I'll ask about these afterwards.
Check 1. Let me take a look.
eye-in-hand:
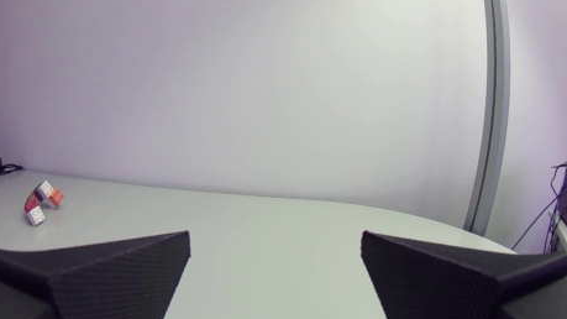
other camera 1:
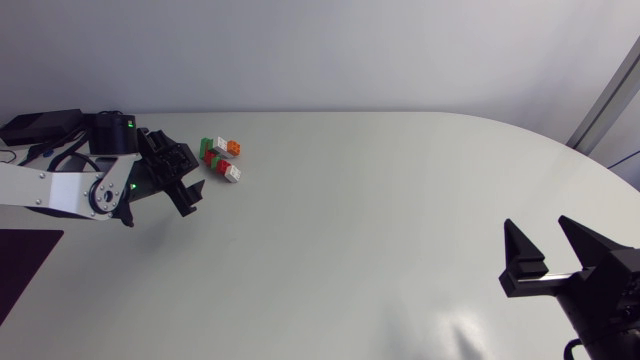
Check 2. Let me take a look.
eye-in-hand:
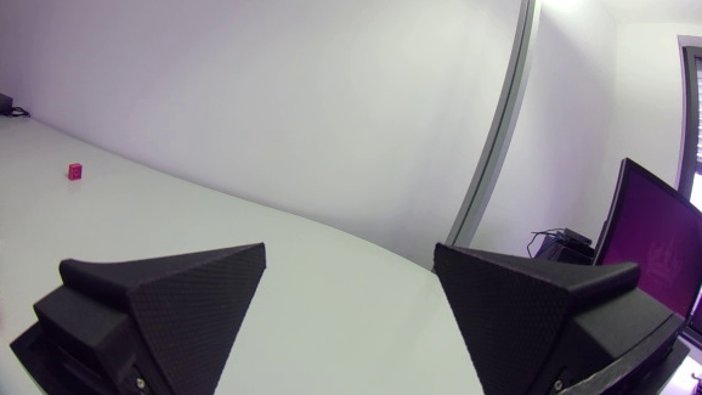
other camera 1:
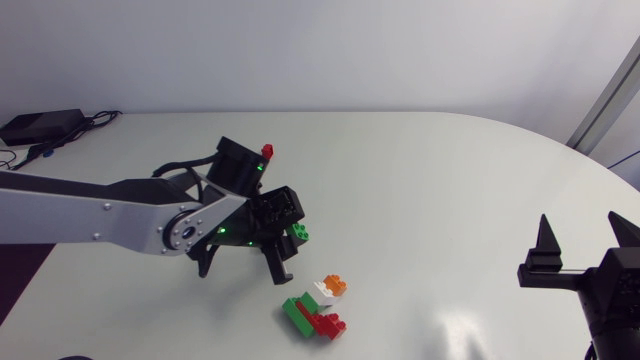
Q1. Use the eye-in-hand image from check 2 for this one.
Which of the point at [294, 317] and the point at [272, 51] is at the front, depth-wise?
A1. point at [294, 317]

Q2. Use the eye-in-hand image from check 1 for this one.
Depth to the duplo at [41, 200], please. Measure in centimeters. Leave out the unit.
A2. 48.4

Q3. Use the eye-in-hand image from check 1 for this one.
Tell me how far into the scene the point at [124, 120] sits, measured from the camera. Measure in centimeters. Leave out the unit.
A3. 75.8

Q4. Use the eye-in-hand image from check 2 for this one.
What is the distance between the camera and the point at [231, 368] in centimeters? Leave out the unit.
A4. 22.9

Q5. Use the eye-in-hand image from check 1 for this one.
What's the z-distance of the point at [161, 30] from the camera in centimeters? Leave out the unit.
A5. 71.2

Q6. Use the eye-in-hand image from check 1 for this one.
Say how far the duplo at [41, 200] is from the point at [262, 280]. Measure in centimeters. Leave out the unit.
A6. 56.4

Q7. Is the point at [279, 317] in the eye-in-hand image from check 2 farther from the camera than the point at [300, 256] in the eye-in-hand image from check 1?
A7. no

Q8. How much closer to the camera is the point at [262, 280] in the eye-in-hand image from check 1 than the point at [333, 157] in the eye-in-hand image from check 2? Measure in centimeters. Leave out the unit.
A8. 40.5

